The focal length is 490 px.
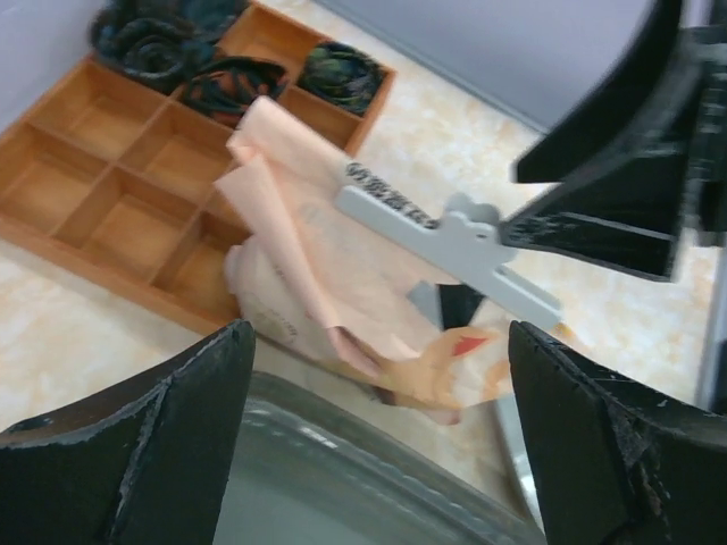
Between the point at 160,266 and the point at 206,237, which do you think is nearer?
the point at 160,266

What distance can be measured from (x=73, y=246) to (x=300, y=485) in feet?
0.908

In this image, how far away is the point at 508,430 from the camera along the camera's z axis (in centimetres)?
42.7

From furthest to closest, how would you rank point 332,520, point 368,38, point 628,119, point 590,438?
point 368,38 > point 332,520 > point 628,119 > point 590,438

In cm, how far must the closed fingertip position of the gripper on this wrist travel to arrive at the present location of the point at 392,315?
16.0

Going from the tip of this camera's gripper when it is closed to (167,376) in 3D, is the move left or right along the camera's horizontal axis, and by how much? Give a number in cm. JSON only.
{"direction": "left", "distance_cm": 4.5}

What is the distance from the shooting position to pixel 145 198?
0.452m

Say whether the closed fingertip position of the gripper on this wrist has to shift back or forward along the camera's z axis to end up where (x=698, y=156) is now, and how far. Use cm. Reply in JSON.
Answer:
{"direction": "forward", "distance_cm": 2.8}

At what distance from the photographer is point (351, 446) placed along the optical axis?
1.148ft

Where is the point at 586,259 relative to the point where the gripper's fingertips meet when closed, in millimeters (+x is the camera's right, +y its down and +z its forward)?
(101, -25, 80)

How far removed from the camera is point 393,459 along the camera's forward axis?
34.5 centimetres

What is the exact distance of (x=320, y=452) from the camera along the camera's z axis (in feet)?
1.310

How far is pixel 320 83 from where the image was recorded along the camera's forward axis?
49.6cm

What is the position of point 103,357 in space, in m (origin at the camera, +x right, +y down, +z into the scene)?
(-0.212, 0.069, 0.405)

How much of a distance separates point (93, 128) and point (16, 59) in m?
0.079

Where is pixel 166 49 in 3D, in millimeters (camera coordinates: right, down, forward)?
(-200, -227, 502)

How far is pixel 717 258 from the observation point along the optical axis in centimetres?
60.1

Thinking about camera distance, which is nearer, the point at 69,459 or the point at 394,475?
the point at 69,459

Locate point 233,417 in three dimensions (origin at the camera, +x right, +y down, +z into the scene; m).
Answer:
(-0.035, 0.039, 0.133)

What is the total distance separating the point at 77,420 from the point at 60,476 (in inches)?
0.68

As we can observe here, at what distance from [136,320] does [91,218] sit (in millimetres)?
98

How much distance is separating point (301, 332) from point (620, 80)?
24.4cm

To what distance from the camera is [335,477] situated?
40.0 centimetres

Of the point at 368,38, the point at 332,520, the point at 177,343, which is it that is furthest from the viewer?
the point at 368,38

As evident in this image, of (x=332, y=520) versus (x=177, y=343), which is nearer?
(x=332, y=520)

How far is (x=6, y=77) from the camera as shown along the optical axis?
43.6cm

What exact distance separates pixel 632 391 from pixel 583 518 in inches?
1.06
